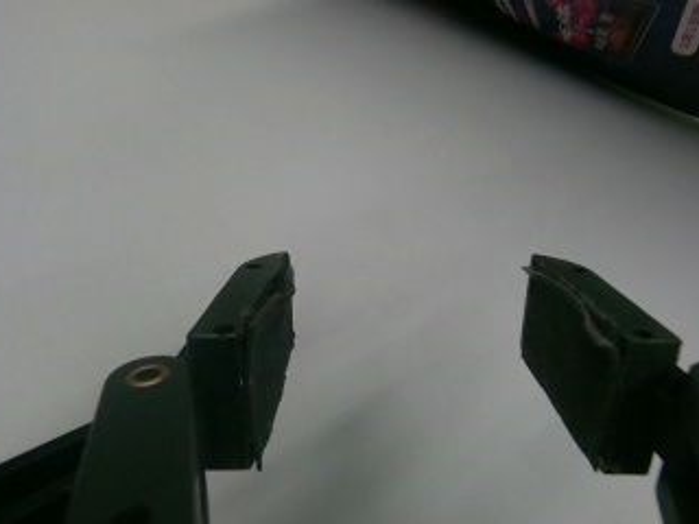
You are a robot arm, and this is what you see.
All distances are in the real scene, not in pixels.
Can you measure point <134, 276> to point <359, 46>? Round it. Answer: 17 centimeters.
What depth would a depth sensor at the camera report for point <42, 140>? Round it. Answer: 18 centimeters.
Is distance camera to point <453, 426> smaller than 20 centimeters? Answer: Yes.
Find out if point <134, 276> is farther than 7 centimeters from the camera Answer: Yes.
